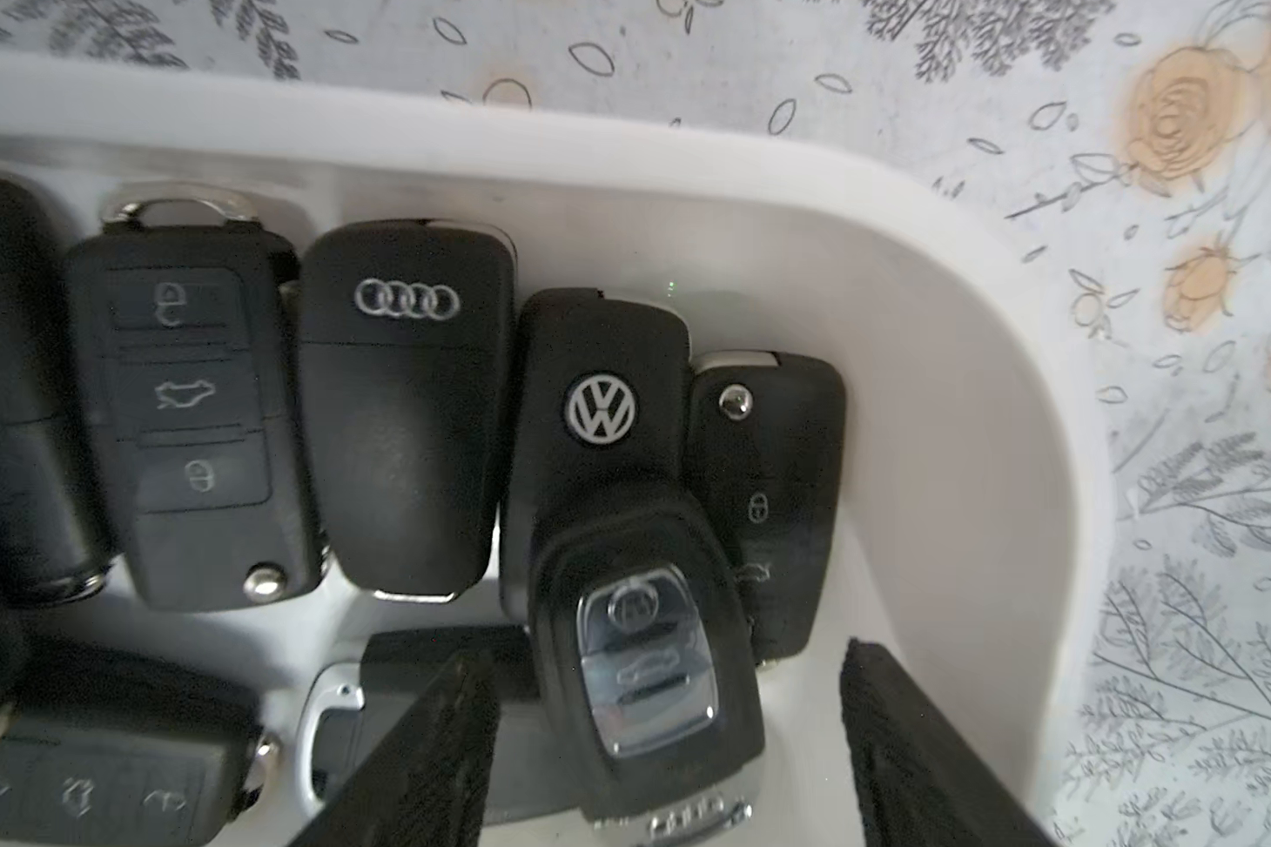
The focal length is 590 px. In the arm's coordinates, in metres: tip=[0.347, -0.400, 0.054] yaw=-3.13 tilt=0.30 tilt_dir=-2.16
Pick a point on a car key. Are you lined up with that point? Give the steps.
Car key: at (651, 655)
Where the gripper would land: (650, 628)
Gap right in the image ≈ 0.000 m
Gap up in the image ≈ -0.005 m
Image right, in the arm's axes = (cos(yaw), sin(yaw)) = (cos(-3.13), sin(-3.13)) = (-1.000, -0.012)
Image up, in the arm's axes = (-sin(yaw), cos(yaw)) = (0.012, -1.000)
Move = gap right * image right + gap up * image up = 0.000 * (-1.000, -0.012) + (-0.005) * (0.012, -1.000) = (0.000, 0.005) m
Target = tip + move = (0.347, -0.400) + (0.000, 0.005) = (0.347, -0.395) m
Distance to move = sqrt(0.000^2 + 0.005^2) = 0.005 m
Lined up (within 0.02 m)? 0.005 < 0.02, so yes
